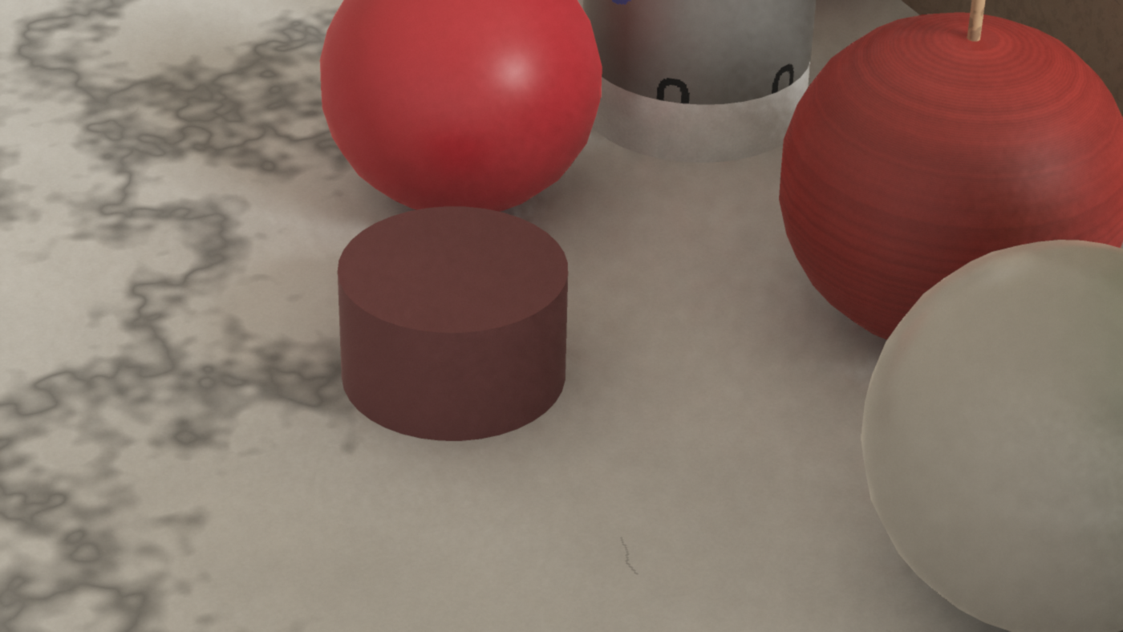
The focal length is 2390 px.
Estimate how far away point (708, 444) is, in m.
0.46
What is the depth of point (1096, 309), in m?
0.38
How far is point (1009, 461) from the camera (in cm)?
37.3
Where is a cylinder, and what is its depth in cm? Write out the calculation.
Position in the image: (452, 322)
Edges: (339, 323), (566, 323)
Apparent size = 566 - 339 = 227 px
Physical size ≈ 4.3 cm
Depth = focal length · physical size / apparent size = 2390 · 4.3 / 227 = 45.3 cm
